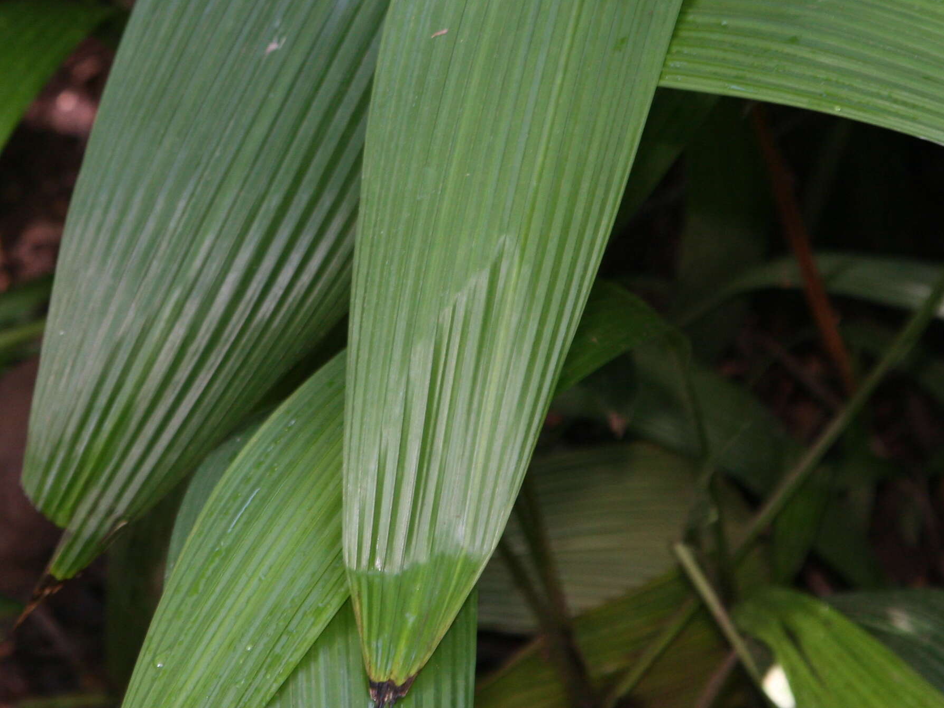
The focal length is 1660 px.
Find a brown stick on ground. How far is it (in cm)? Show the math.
Position in the image: (802, 249)
Edges: (753, 104), (850, 389)
Size in the image = √((850 - 753)² + (389 - 104)²) = 301 px
Actual size ≈ 11.8 cm
Distance from the camera = focal length · actual size / size in the image = 1660 · 11.8 / 301 = 65.1 cm
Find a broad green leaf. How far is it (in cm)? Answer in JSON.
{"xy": [529, 177], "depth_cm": 40.8}
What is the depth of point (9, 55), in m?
0.641
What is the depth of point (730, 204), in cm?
69.7
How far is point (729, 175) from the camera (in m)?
0.690
